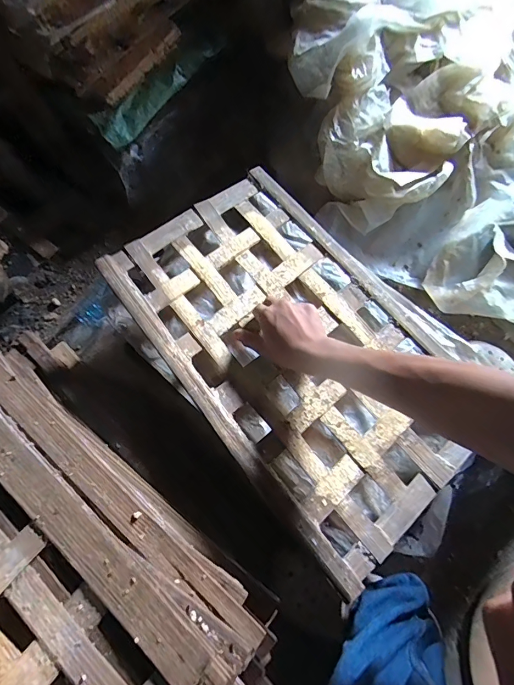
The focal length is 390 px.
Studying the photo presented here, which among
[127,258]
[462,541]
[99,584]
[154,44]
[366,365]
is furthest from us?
[154,44]

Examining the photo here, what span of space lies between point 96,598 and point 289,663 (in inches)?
17.92

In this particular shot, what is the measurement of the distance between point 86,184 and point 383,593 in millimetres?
884

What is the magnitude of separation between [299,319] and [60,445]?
303 mm

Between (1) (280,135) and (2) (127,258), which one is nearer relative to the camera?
(2) (127,258)

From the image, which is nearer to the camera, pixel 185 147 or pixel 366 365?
pixel 366 365

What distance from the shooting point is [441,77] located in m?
0.741

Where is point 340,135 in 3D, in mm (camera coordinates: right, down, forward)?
(157, -390, 740)

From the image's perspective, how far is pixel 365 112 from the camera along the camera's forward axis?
750 millimetres

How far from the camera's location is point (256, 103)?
2.695 ft

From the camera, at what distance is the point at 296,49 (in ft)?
2.258

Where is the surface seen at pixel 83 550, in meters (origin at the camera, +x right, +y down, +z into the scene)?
(-0.140, 0.168, 0.316)

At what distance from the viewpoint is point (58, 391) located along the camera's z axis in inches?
24.98

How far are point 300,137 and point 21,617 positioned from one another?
876 mm

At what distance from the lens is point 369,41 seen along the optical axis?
688 mm

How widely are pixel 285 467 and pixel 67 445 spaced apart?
0.929 ft

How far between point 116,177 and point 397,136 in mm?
554

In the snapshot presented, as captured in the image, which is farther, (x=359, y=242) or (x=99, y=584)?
(x=359, y=242)

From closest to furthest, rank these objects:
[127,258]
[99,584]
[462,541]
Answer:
[99,584] < [127,258] < [462,541]

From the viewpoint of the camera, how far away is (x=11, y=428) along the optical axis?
350 millimetres

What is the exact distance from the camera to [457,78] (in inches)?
28.74

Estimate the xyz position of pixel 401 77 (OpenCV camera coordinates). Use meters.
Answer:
(0.286, -0.527, 0.777)

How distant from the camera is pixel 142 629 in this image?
0.969ft
